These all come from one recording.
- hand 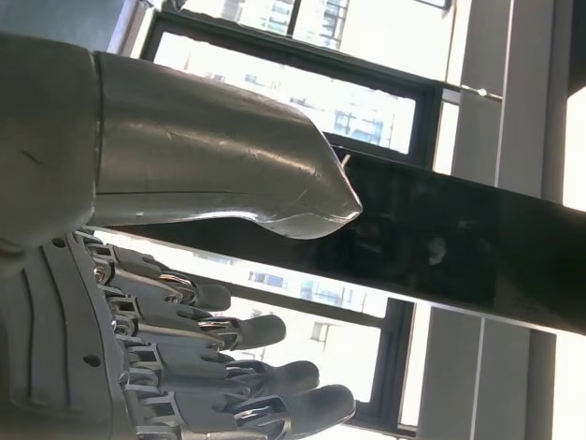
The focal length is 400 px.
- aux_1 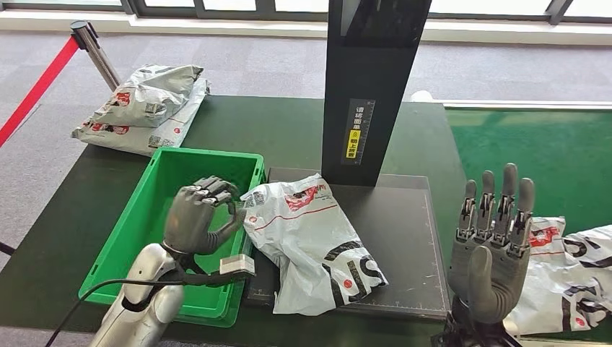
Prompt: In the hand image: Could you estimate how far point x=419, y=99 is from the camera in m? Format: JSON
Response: {"value_m": 3.22}

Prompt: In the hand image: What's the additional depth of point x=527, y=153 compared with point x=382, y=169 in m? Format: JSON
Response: {"value_m": 2.44}

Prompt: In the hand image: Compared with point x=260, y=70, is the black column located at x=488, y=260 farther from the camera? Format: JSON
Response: {"value": false}

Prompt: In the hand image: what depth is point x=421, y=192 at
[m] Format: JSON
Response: {"value_m": 0.45}

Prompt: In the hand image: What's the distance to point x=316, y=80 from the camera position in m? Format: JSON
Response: {"value_m": 3.16}

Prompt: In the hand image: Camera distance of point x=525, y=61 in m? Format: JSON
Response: {"value_m": 2.98}

